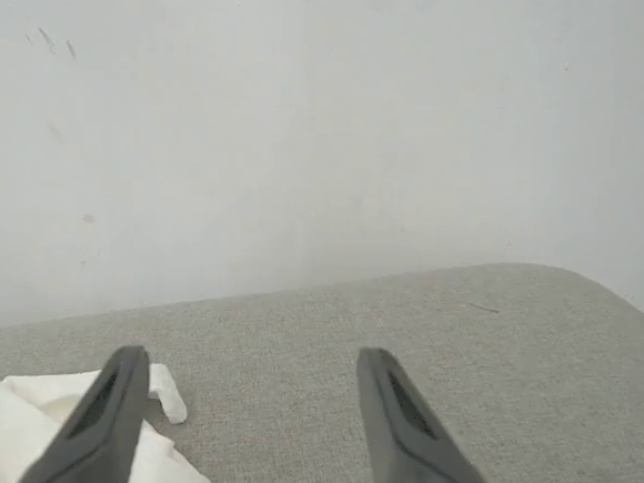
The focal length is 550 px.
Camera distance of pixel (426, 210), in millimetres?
Around 591 millimetres.
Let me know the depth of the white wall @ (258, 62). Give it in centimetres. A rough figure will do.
Around 49 centimetres.
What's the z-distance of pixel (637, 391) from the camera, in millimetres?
Around 333 millimetres.
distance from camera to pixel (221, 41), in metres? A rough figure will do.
Around 0.48 metres.
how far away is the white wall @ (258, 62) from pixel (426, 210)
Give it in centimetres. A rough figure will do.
Around 23 centimetres.
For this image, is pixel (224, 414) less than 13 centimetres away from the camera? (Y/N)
N.
